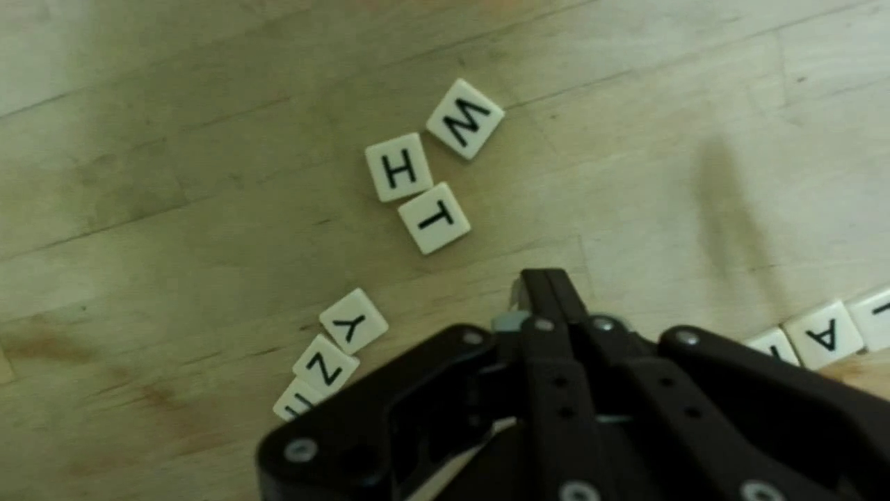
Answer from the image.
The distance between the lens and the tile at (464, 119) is 162 mm.
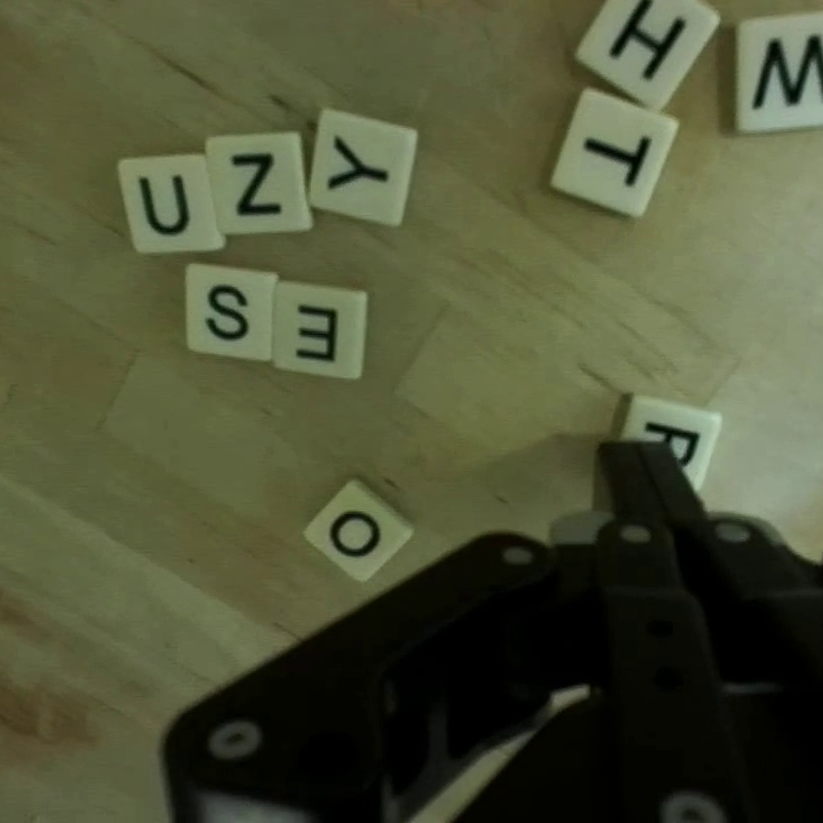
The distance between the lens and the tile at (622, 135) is 155 mm.
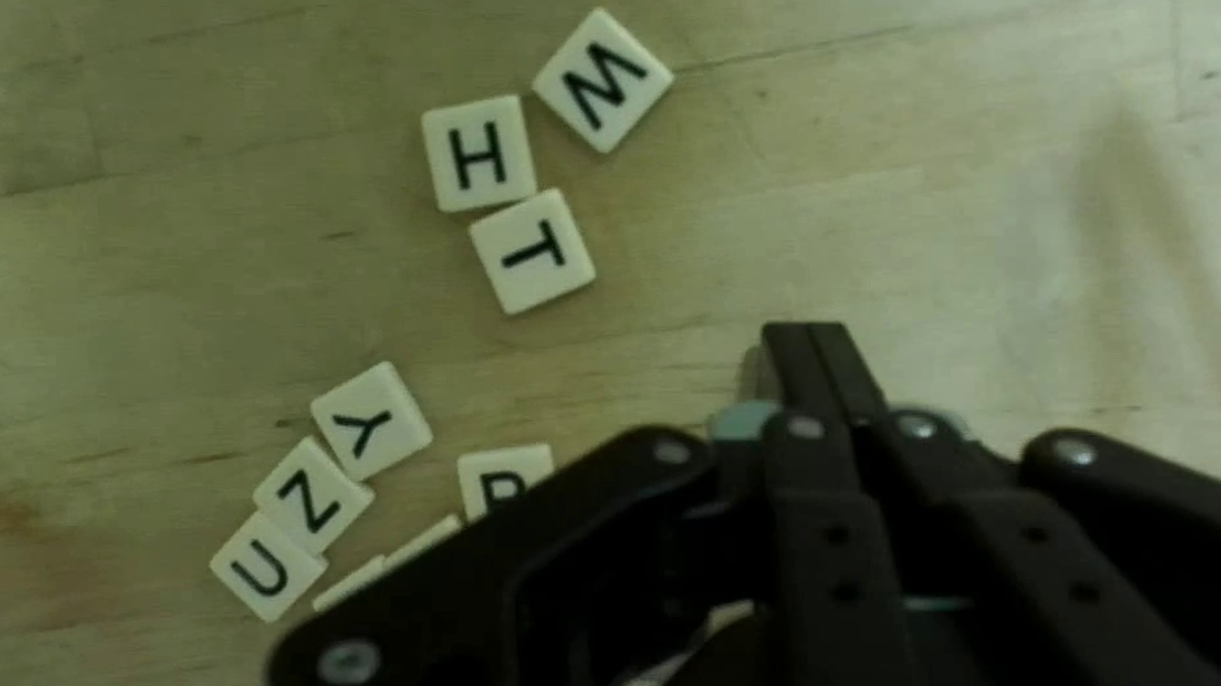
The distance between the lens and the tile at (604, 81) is 170 mm.
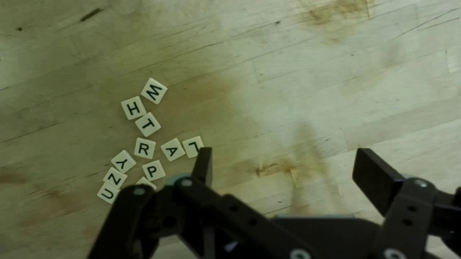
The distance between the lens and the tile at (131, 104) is 251 mm.
